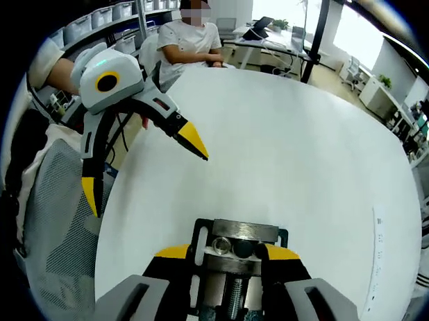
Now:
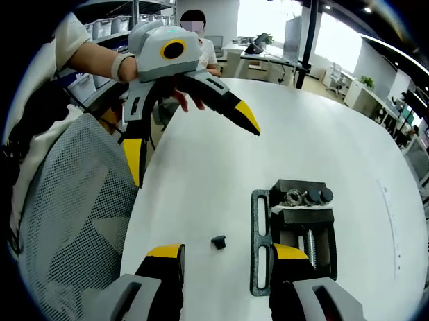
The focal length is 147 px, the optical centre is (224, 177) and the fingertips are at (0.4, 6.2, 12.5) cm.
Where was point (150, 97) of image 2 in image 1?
[101, 129]
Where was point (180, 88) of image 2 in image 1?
[131, 110]
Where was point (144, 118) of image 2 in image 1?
[97, 153]
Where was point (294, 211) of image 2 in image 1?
[220, 258]
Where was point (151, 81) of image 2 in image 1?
[101, 112]
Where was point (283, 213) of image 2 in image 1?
[207, 259]
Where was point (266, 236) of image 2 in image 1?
[200, 267]
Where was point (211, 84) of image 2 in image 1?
[156, 106]
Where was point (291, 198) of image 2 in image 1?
[218, 246]
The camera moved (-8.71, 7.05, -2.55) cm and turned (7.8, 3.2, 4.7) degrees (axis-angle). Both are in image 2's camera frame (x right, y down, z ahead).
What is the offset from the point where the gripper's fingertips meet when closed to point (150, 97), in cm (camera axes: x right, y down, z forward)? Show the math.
In image 1: (101, 129)
Lens distortion: too large to triangulate
Depth by eye ~ 13.8 cm
Right of the camera ~ -8.7 cm
Down from the camera ~ -9.4 cm
From the fingertips = (right, down, depth) - fingertips = (-8.7, -9.4, 13.8) - (0.4, 6.2, 12.5) = (-9.1, -15.6, 1.3) cm
Between the fingers? no
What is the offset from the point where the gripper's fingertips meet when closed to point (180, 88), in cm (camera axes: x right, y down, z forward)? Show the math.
In image 1: (131, 110)
Lens distortion: too large to triangulate
Depth by eye ~ 17.5 cm
Right of the camera ~ -6.2 cm
Down from the camera ~ -12.6 cm
From the fingertips = (right, down, depth) - fingertips = (-6.2, -12.6, 17.5) - (0.4, 6.2, 12.5) = (-6.6, -18.8, 5.0) cm
Between the fingers? no
